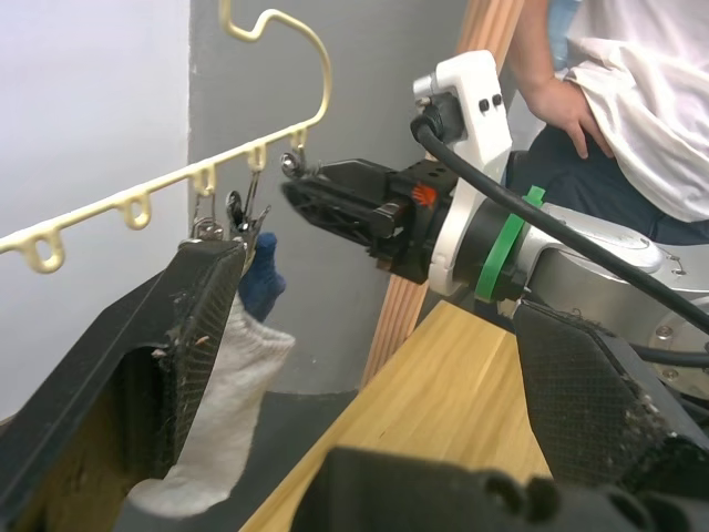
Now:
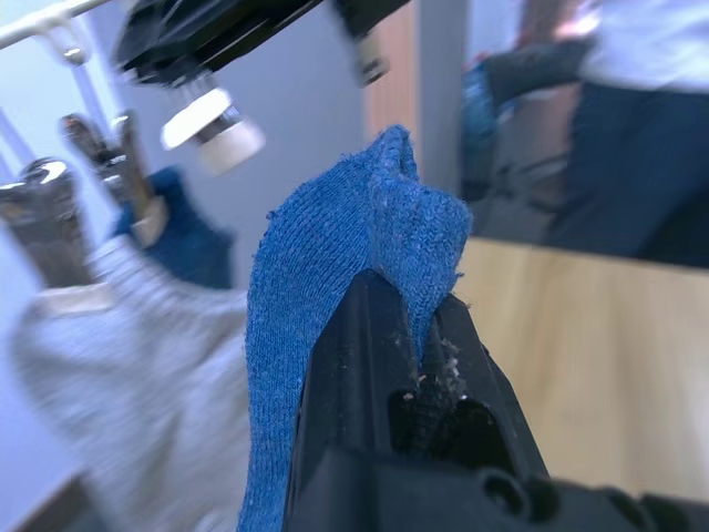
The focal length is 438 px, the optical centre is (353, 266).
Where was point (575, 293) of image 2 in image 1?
hidden
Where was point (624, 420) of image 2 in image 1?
hidden
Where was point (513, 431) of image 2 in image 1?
on the gripper
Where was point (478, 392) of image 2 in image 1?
on the gripper
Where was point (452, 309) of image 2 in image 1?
on the gripper
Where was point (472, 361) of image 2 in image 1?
on the gripper
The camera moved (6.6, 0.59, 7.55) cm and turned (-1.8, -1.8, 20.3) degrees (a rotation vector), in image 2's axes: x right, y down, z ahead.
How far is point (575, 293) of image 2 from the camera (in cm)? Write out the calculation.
Match in image 1: hidden, so can't triangulate
Estimated depth ≈ 43.8 cm
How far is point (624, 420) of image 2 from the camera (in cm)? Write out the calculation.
Match in image 1: hidden, so can't triangulate
Estimated depth ≈ 33.3 cm
